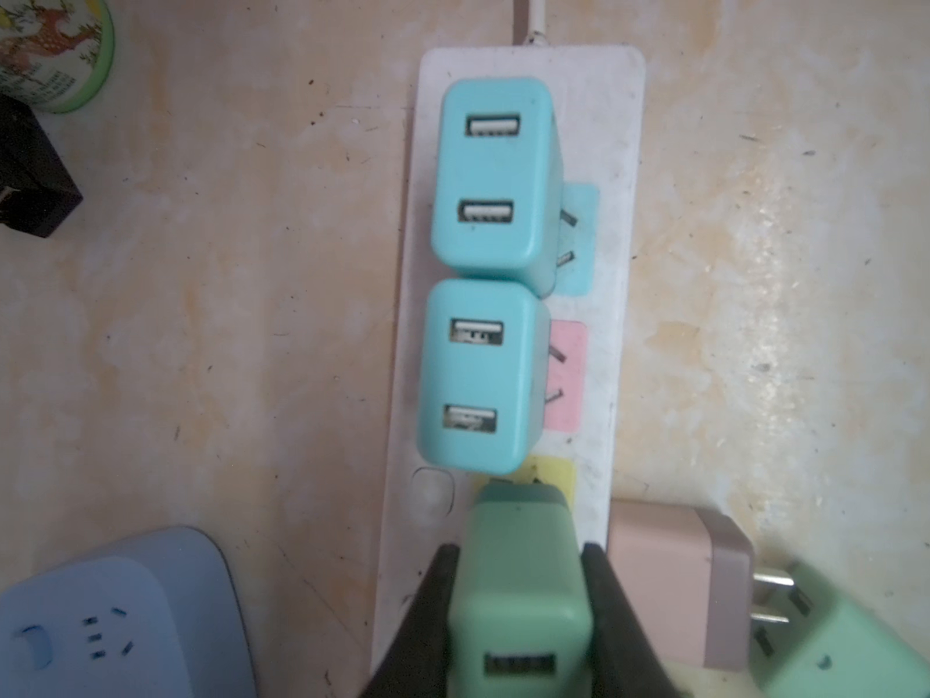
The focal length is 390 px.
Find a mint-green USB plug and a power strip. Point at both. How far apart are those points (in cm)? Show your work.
Mint-green USB plug: pixel (518, 604), depth ≈ 6.7 cm
Power strip: pixel (612, 152), depth ≈ 12.7 cm
Gap in the image plane ≈ 10.4 cm
Depth gap = 12.7 − 6.7 = 6.0 cm
Distance = √(gap in the image plane² + depth gap²) = √(10.4² + 6.0²) = 12.0 cm
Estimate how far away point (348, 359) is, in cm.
17.3
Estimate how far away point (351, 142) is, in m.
0.173
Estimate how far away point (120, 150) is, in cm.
19.1
